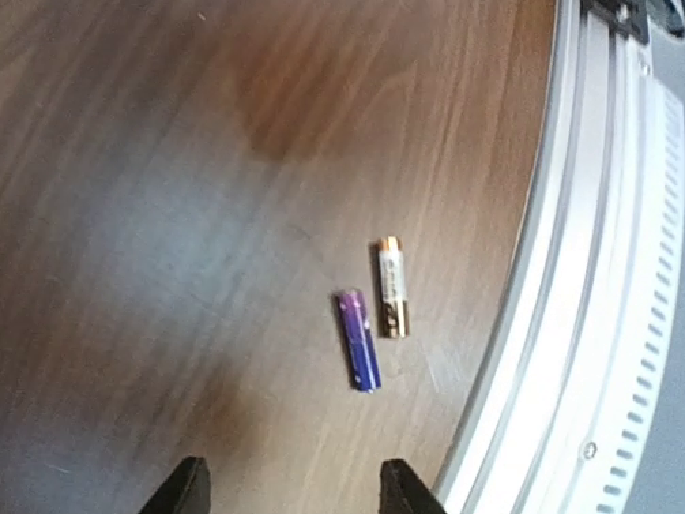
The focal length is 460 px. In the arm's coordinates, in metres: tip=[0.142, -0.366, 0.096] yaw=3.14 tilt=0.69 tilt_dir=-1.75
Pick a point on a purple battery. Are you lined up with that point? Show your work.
Purple battery: pixel (352, 307)
Where the gripper would land if it went straight down: (263, 424)
Offset right in the image ≈ 0.036 m
Offset up in the image ≈ 0.049 m
Image right, in the arm's axes = (cos(yaw), sin(yaw)) = (cos(3.14), sin(3.14)) = (-1.000, 0.002)
Image up, in the arm's axes = (-sin(yaw), cos(yaw)) = (-0.002, -1.000)
Move = offset right × image right + offset up × image up = 0.036 × (-1.000, 0.002) + 0.049 × (-0.002, -1.000) = (-0.036, -0.049) m
Goal = tip + move = (0.142, -0.366) + (-0.036, -0.049) = (0.106, -0.415) m
Length of the move = √((-0.036)² + (-0.049)²) = 0.061 m
Lined up (within 0.02 m)? 0.061 ≥ 0.02, so no
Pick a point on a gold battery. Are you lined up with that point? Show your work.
Gold battery: pixel (391, 262)
Where the gripper would land if it went straight down: (263, 424)
Offset right in the image ≈ 0.054 m
Offset up in the image ≈ 0.068 m
Image right, in the arm's axes = (cos(yaw), sin(yaw)) = (cos(3.14), sin(3.14)) = (-1.000, 0.002)
Image up, in the arm's axes = (-sin(yaw), cos(yaw)) = (-0.002, -1.000)
Move = offset right × image right + offset up × image up = 0.054 × (-1.000, 0.002) + 0.068 × (-0.002, -1.000) = (-0.054, -0.068) m
Goal = tip + move = (0.142, -0.366) + (-0.054, -0.068) = (0.088, -0.434) m
Length of the move = √((-0.054)² + (-0.068)²) = 0.087 m
Lined up (within 0.02 m)? 0.087 ≥ 0.02, so no
